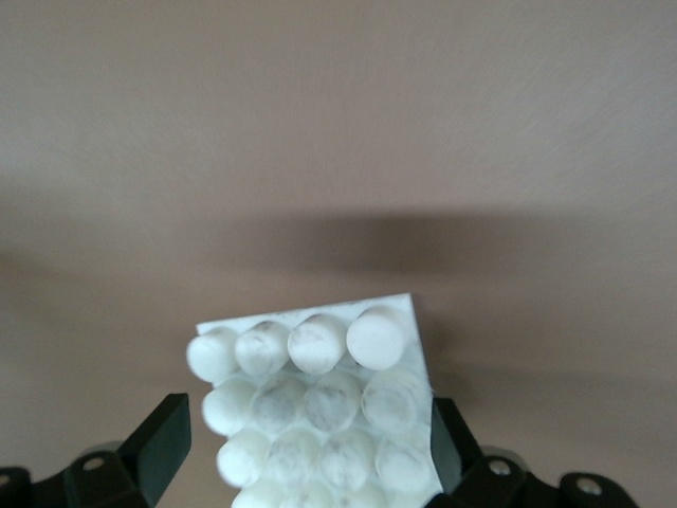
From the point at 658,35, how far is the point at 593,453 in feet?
0.569

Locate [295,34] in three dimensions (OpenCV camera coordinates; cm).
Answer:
(-2.2, -10.8, 19.8)

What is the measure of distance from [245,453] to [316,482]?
0.097 feet

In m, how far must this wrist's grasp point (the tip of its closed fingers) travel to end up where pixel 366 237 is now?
0.082

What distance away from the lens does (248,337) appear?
169 millimetres

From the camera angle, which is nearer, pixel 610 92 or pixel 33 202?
pixel 610 92

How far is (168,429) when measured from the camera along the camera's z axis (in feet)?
0.429

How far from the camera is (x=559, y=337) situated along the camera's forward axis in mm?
179

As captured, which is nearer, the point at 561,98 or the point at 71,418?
the point at 561,98

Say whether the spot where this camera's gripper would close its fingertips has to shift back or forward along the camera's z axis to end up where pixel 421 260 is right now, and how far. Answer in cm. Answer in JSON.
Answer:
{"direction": "forward", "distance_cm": 3.2}

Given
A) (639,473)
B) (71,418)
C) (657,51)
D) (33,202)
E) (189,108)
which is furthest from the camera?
(71,418)

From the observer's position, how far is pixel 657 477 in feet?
0.574

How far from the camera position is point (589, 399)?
0.587 feet

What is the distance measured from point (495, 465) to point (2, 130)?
0.349 m

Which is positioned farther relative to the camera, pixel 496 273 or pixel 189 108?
pixel 189 108

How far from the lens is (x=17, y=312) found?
0.303m

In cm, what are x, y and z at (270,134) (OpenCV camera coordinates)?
(-3.7, -6.2, 21.1)

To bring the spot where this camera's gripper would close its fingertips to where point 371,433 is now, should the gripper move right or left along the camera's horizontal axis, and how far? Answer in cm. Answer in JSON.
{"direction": "right", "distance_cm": 2.3}

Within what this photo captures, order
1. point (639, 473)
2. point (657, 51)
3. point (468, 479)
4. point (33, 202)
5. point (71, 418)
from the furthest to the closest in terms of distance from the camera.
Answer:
point (71, 418), point (33, 202), point (639, 473), point (657, 51), point (468, 479)

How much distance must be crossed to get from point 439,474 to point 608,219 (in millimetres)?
121

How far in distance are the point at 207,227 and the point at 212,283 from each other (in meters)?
0.033

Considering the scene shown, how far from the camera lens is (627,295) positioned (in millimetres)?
168

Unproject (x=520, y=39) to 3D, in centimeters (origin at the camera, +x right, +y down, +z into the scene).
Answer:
(7.4, -8.9, 16.6)

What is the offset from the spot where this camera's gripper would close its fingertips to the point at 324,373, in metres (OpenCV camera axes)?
(0.004, -0.014, -0.004)

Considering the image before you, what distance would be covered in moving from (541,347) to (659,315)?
4.7 cm

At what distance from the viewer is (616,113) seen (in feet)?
0.523

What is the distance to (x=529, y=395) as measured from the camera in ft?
0.615
